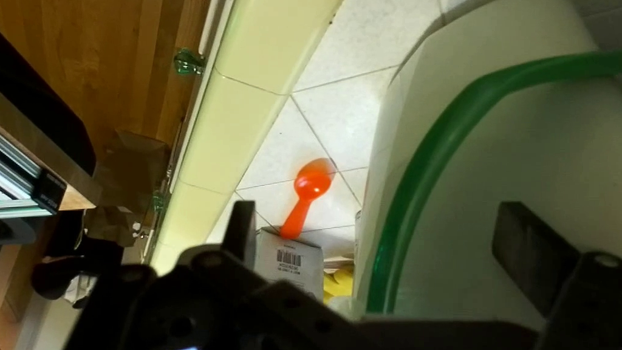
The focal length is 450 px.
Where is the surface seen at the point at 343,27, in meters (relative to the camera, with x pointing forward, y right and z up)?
(0.267, 0.019, 0.089)

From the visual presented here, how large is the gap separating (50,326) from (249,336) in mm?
2409

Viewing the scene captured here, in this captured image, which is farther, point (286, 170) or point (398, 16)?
point (286, 170)

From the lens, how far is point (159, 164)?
72.50 inches

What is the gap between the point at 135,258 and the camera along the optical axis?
6.160 ft

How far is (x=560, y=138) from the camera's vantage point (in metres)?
0.176

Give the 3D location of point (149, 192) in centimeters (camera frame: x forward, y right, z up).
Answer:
(177.4, -65.2, -7.2)

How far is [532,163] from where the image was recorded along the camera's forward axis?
0.176m

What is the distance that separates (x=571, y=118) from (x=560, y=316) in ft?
0.374

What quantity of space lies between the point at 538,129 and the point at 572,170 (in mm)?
22

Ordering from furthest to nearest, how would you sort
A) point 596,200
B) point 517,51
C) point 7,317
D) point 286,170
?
point 7,317, point 286,170, point 517,51, point 596,200

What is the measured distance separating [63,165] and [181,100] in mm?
1224

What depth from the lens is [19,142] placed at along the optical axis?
44.2 cm

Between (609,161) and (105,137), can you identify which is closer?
(609,161)

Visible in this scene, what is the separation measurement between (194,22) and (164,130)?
0.606 metres

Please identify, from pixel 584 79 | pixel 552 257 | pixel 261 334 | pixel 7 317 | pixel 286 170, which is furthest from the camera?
pixel 7 317

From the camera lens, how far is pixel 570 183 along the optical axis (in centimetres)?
16.6

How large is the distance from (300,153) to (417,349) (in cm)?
29.8

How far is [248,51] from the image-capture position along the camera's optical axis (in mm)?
280

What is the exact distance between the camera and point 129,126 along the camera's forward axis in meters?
1.823

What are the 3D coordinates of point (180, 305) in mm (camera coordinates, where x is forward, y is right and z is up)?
(111, -33, -33)

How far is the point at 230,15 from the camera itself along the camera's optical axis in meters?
0.266
